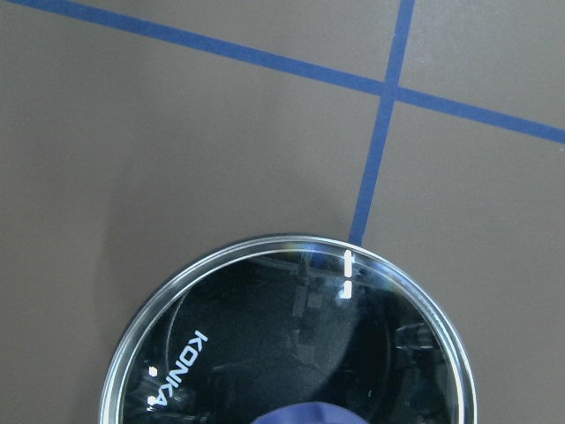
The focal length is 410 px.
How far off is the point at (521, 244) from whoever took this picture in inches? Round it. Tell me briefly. Maybe 12in.
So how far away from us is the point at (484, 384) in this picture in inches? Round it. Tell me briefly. Approximately 11in.
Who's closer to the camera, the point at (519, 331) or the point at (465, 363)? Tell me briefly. Closer: the point at (465, 363)
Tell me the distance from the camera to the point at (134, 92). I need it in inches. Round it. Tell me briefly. It's about 11in away.
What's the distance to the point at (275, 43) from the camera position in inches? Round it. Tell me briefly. Maybe 11in.
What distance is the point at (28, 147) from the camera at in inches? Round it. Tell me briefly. Somewhere near 10in.
